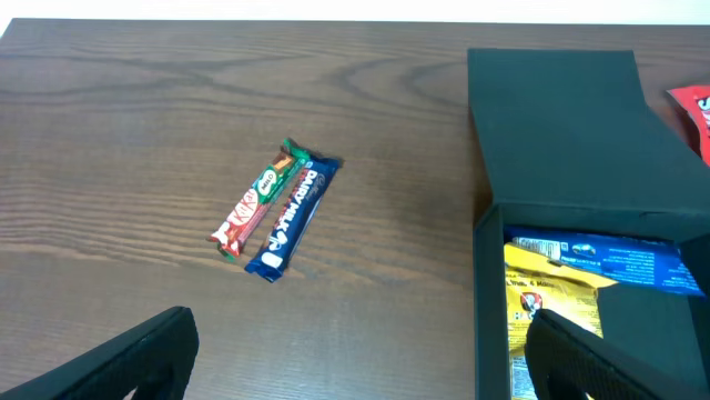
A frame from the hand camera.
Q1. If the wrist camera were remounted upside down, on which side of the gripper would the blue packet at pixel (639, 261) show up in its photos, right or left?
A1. left

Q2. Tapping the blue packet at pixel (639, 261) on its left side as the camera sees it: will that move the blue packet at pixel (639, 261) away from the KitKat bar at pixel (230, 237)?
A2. yes

